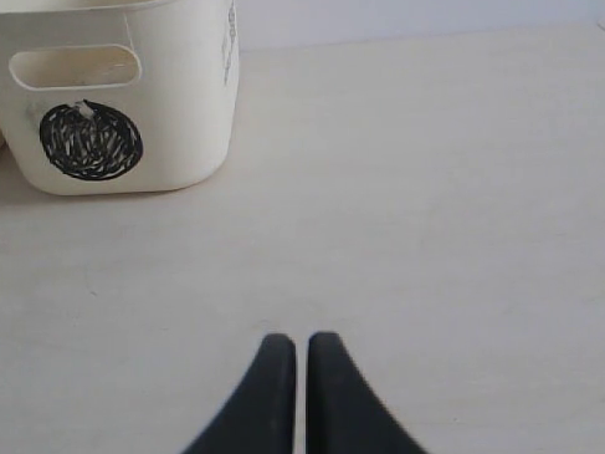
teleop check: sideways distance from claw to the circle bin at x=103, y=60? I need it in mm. Around 158 mm left.
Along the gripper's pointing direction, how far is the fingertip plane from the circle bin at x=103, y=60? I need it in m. 0.403 m.
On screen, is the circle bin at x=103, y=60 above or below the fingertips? In the picture, the circle bin at x=103, y=60 is above the fingertips.
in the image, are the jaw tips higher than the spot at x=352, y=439 Yes.
